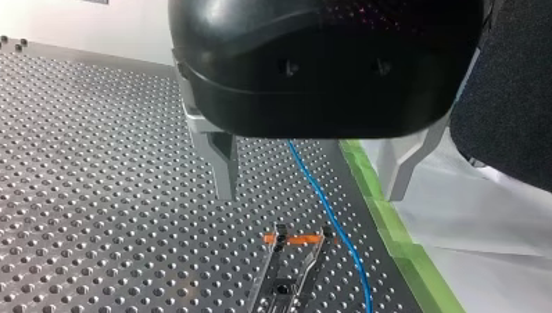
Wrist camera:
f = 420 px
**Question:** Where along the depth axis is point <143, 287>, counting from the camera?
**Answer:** 35.8 centimeters

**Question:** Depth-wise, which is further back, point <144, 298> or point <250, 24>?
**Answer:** Point <144, 298>

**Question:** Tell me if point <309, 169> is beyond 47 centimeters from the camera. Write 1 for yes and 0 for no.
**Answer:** 1

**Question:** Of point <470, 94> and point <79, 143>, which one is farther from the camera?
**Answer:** Point <470, 94>

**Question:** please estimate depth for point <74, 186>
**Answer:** 44.7 centimeters

